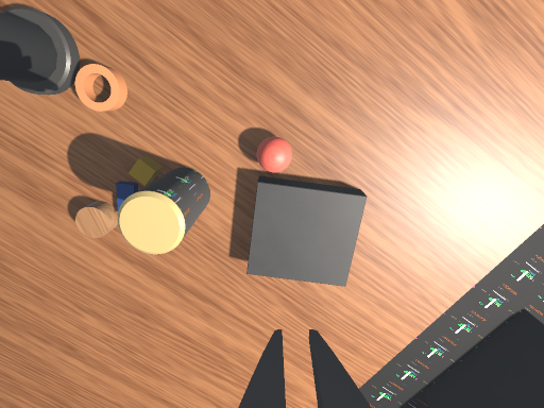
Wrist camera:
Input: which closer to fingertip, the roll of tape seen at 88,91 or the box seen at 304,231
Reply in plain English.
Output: Looks like the box.
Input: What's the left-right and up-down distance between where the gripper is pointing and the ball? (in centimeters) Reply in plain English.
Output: Go 0.7 centimetres to the left and 2.8 centimetres up.
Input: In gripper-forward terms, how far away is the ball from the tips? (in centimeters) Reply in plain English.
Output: Approx. 24.5 centimetres.
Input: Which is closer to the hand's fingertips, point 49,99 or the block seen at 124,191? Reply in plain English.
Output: The block seen at 124,191, it's closer.
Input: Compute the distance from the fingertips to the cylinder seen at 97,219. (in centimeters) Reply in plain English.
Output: Close to 36.1 centimetres.
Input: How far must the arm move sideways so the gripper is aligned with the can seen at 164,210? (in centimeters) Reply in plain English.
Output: Best guess: 11.1 centimetres to the left.
